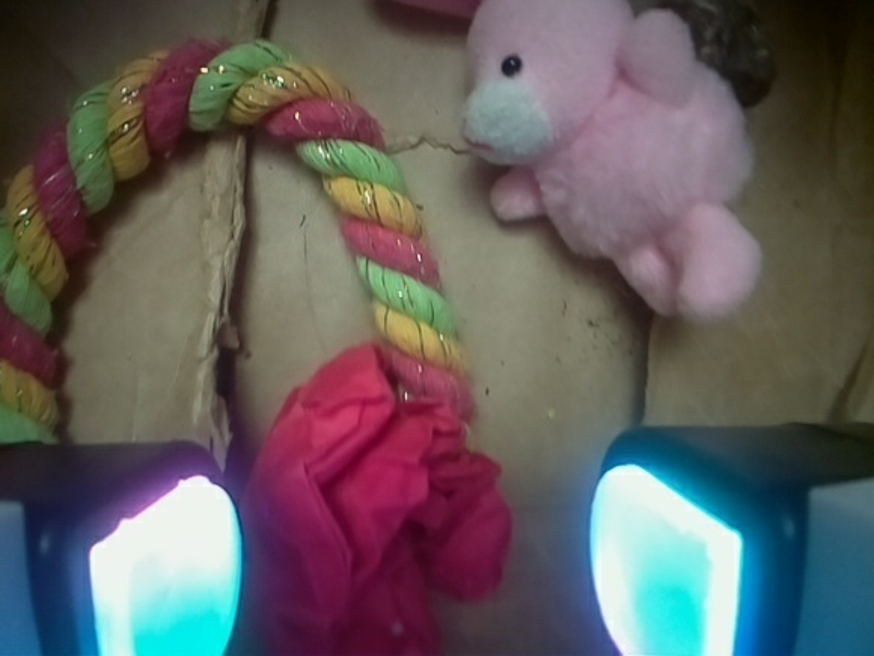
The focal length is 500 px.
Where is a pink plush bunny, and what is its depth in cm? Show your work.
Pixel: (623, 139)
Edge pixels: (490, 162), (692, 51)
Size in the image = √((692 - 490)² + (162 - 51)²) = 230 px
Physical size ≈ 4.3 cm
Depth = focal length × physical size / size in the image = 500 × 4.3 / 230 = 9.3 cm
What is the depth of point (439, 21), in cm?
12.5
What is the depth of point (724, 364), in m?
0.128
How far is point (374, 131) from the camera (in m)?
0.109
